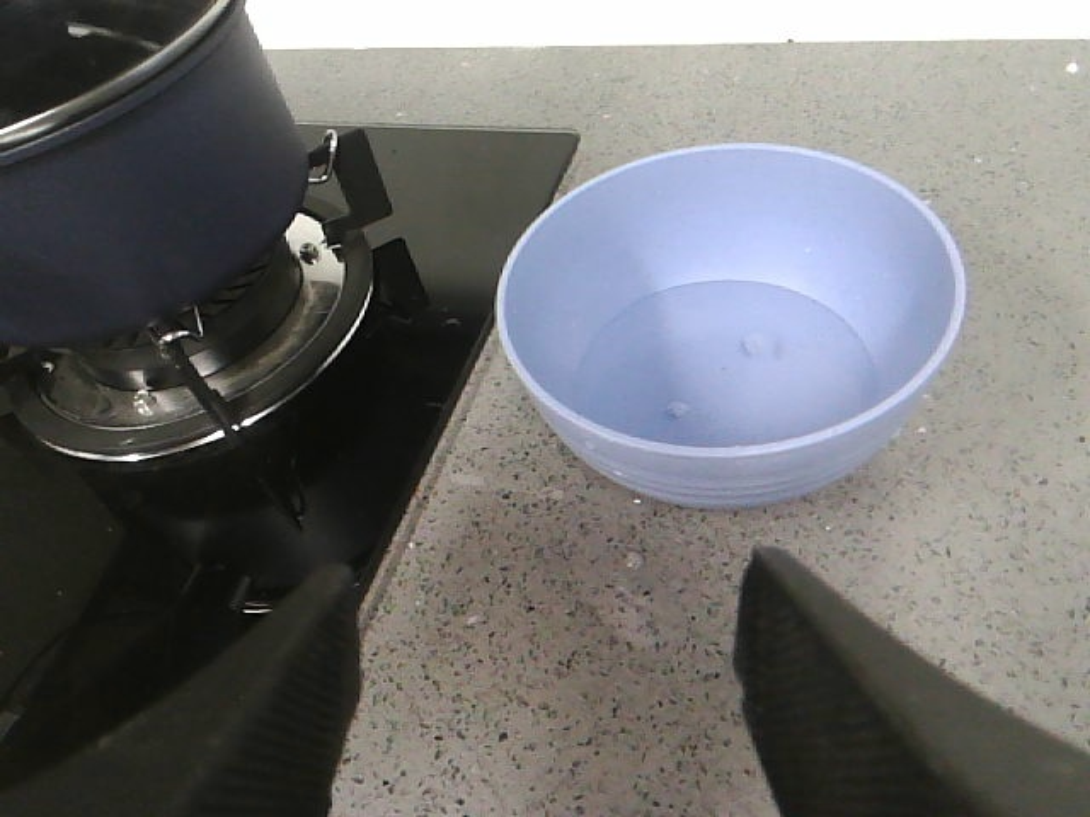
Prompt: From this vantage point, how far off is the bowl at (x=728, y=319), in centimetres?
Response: 34 centimetres

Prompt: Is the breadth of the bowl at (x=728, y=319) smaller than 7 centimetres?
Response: Nope

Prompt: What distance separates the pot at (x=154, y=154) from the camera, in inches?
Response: 11 inches

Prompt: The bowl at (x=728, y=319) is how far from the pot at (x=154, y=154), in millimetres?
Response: 218 millimetres

